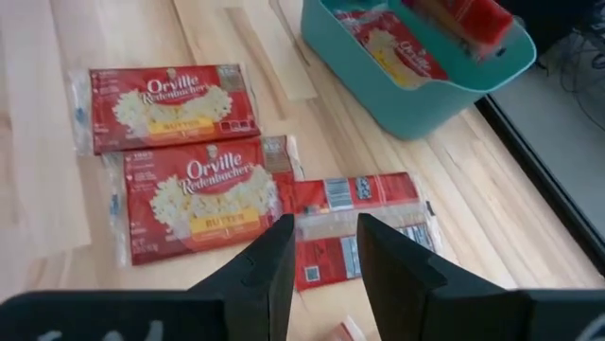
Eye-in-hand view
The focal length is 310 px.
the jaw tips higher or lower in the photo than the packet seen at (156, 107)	lower
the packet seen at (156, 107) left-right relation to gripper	left
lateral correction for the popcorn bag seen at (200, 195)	left
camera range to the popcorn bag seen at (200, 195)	11.3 in
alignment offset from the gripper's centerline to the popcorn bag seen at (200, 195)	4.1 in left, 2.6 in down
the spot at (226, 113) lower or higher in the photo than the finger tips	higher
